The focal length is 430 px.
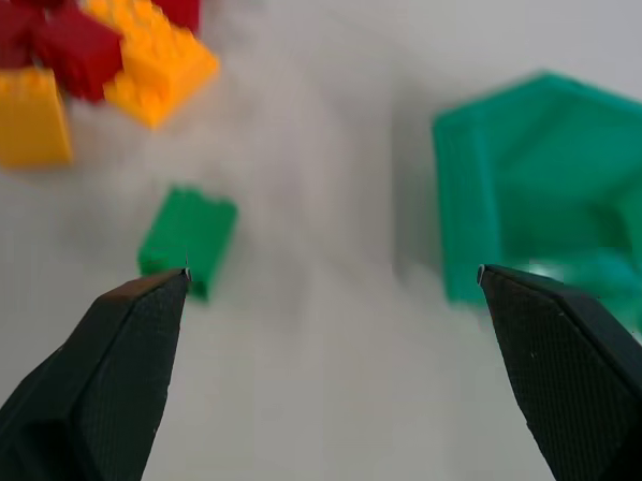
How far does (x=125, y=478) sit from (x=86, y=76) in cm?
20.4

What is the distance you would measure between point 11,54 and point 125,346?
0.214 metres

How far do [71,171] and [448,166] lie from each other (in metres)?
0.196

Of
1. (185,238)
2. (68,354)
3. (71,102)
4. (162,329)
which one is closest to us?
(68,354)

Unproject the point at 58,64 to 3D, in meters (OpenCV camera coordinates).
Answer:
(-0.130, -0.087, 0.207)

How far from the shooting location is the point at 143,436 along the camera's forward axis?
7.3cm

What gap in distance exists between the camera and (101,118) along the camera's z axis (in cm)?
22.7

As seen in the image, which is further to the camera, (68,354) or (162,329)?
(162,329)

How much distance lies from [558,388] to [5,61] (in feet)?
0.853

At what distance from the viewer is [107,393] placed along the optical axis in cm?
6.2

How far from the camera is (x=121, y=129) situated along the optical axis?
0.747ft

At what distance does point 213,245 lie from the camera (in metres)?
0.185

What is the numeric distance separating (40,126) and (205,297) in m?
0.109

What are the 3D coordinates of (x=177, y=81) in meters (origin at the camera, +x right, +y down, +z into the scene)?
(-0.076, -0.085, 0.224)

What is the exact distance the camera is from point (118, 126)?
22.8cm

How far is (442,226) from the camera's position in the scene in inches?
8.77

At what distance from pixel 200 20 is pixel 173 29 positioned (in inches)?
1.61

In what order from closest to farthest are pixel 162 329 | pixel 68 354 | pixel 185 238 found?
pixel 68 354 → pixel 162 329 → pixel 185 238

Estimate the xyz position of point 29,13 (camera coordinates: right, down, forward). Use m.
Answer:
(-0.153, -0.119, 0.220)

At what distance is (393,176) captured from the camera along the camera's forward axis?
26.4 centimetres

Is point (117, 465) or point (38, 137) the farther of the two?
point (38, 137)

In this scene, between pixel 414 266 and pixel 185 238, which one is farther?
pixel 414 266

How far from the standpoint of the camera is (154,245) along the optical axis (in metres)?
0.178
